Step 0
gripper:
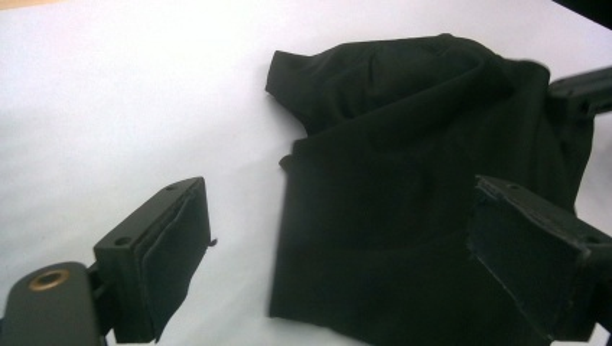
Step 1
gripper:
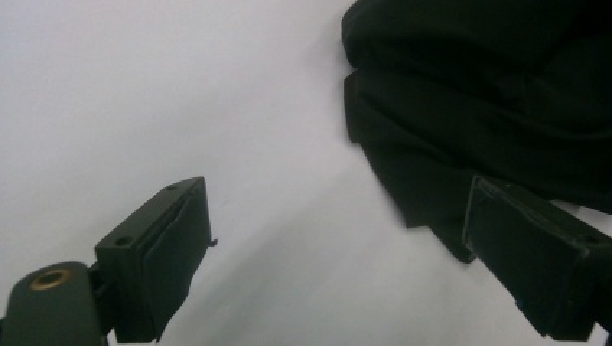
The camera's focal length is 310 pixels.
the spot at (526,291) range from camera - 0.070 meters
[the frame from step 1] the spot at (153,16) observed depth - 0.194 meters
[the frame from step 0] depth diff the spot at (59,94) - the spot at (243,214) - 0.027 meters
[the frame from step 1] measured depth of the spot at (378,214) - 0.149 meters
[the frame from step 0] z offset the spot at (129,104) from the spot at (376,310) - 0.058 meters
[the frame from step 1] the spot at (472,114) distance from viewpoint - 0.168 meters
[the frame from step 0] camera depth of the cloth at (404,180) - 0.194 meters
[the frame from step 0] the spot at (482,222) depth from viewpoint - 0.088 meters
